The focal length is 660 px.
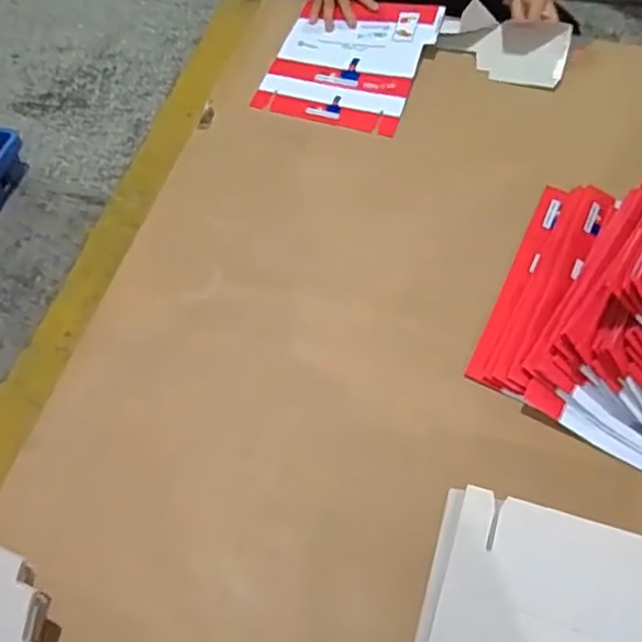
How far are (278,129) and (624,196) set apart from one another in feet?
1.706

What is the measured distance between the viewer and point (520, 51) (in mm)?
1130

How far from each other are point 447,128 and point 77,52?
6.684 ft

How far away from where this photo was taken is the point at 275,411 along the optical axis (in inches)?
28.26

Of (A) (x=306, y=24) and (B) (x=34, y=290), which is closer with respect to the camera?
(A) (x=306, y=24)

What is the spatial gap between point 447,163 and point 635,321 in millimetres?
422

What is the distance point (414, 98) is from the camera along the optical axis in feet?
3.556

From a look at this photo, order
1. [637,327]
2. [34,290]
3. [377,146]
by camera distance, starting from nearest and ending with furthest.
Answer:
[637,327] < [377,146] < [34,290]

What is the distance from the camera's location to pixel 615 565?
1.825 ft

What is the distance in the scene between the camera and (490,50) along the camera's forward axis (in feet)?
3.724

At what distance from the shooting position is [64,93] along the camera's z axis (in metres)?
2.370

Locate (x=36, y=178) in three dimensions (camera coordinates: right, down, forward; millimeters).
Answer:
(-895, -449, 2064)

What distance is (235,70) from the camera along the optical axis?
1.125 metres

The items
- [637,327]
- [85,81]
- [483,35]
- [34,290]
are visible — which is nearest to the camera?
[637,327]

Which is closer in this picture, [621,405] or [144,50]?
[621,405]

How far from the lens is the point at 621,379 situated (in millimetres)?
718

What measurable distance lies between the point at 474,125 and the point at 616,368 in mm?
504

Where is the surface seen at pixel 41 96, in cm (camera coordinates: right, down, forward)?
(-101.0, -81.1, 236.1)

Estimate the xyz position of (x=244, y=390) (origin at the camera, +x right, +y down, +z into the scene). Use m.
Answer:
(-0.084, 0.077, 0.728)

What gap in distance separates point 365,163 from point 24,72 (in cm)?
204.2

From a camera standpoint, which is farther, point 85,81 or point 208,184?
point 85,81

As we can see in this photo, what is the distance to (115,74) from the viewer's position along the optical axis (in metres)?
2.440

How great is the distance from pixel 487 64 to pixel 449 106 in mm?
130
